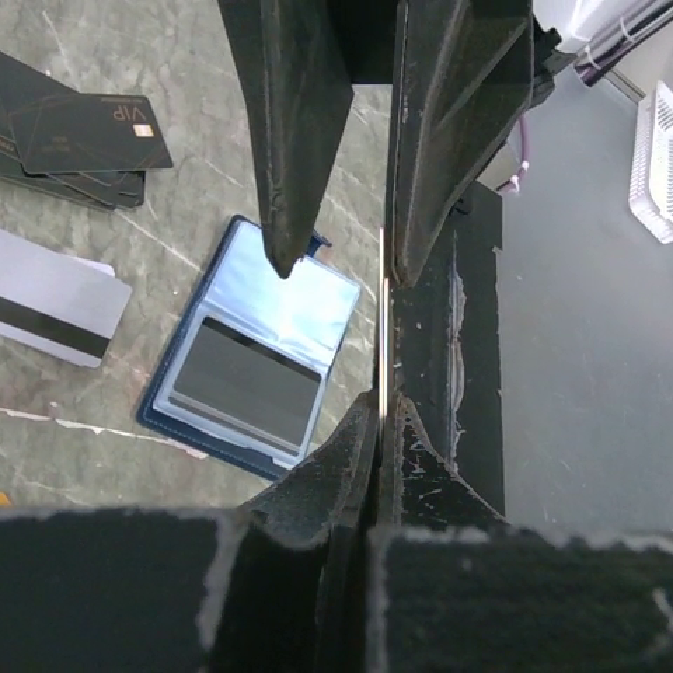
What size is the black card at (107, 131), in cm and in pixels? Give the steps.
Actual size ~ 8.4 cm
Opposite edges: (15, 135), (162, 130)
Size in pixels = sqrt((162 - 15)**2 + (135 - 130)**2) = 147 px
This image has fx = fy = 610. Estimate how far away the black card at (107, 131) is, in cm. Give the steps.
Depth = focal length * actual size / size in pixels = 610 * 8.4 / 147 = 34.9 cm
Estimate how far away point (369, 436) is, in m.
0.112
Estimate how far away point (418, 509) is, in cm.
8.0
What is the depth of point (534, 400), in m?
0.543
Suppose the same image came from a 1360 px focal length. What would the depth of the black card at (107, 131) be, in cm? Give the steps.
Depth = focal length * actual size / size in pixels = 1360 * 8.4 / 147 = 77.7 cm
